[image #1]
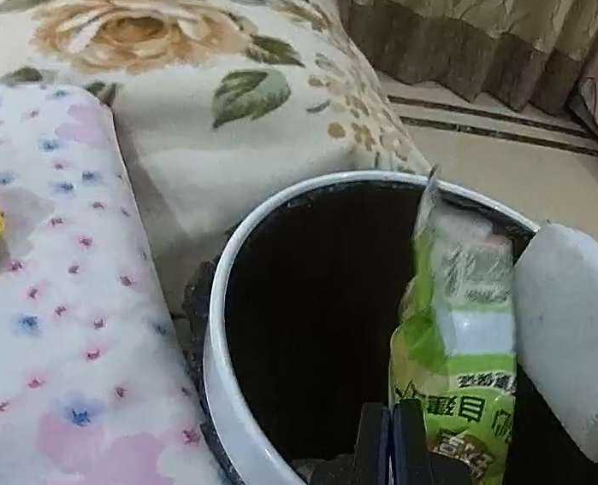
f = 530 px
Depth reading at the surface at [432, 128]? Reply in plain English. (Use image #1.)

Around 1460mm.

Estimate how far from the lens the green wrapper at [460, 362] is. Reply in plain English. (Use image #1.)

Roughly 150mm.

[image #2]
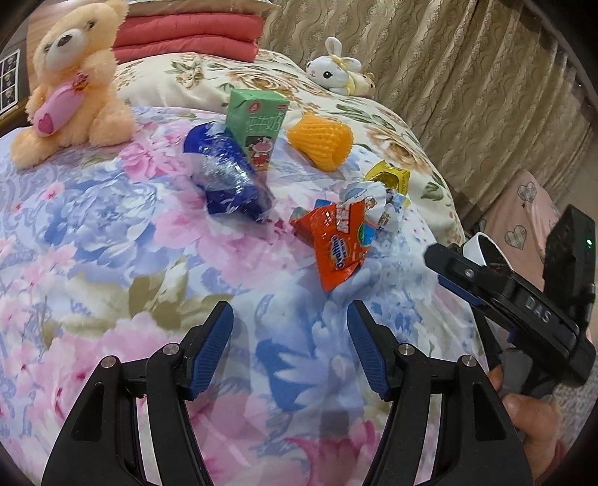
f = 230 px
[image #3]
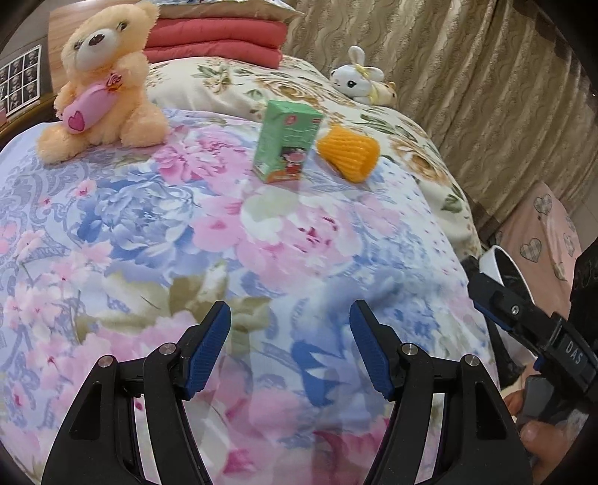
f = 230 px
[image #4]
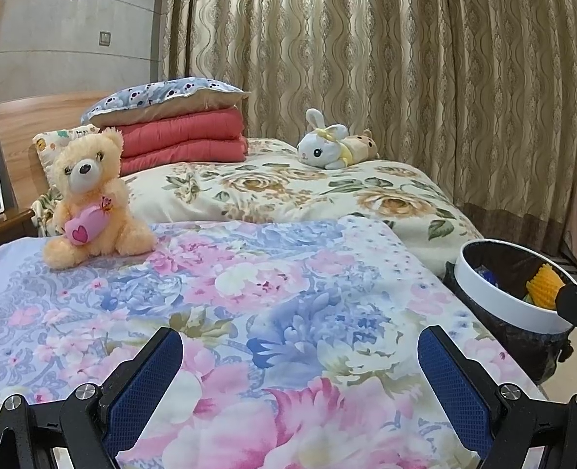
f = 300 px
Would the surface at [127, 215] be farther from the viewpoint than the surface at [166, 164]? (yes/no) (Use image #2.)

No

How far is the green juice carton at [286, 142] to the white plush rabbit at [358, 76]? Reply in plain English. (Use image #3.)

Around 629mm, point to point.

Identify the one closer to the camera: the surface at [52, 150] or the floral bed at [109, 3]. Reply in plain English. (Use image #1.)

The closer one is the surface at [52, 150].

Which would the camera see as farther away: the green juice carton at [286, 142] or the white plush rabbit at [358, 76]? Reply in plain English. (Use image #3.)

The white plush rabbit is more distant.

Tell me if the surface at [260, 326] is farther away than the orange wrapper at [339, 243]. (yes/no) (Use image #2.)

No

